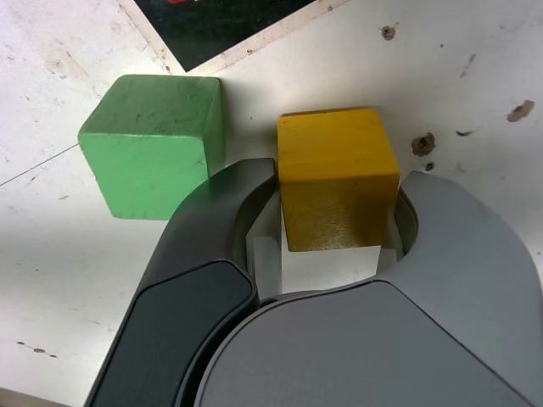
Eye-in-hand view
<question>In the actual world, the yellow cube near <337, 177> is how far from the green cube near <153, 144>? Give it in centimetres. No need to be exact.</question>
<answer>6 centimetres</answer>
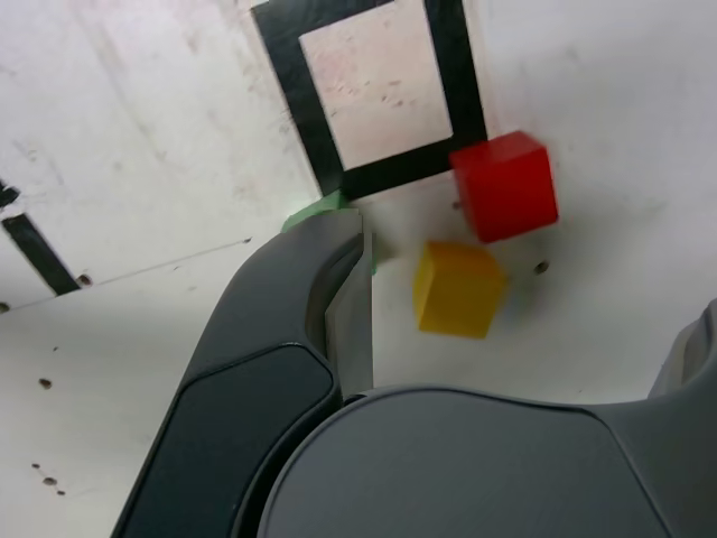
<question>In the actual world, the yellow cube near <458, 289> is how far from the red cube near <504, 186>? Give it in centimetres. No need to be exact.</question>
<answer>6 centimetres</answer>
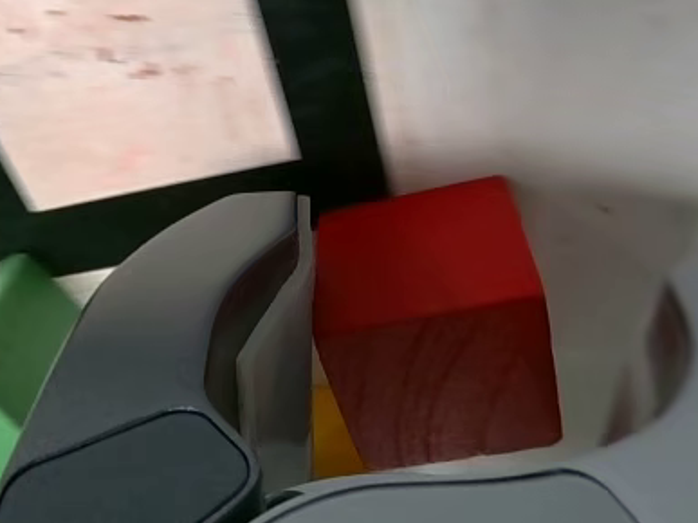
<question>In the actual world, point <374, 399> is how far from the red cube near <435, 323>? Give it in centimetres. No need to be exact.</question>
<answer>2 centimetres</answer>
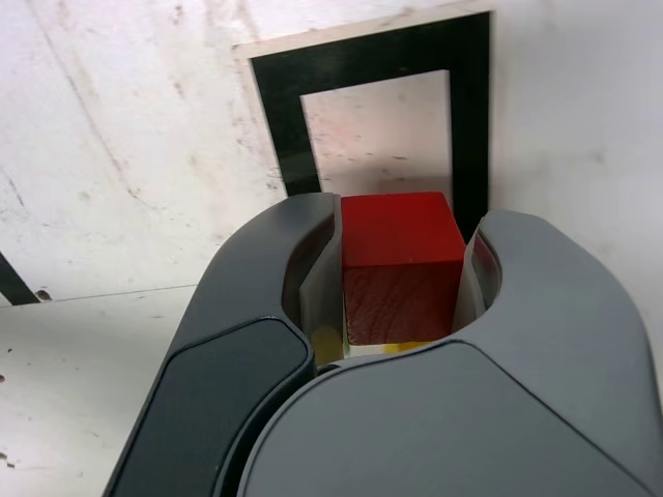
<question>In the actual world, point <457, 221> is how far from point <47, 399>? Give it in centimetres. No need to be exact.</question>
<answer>32 centimetres</answer>
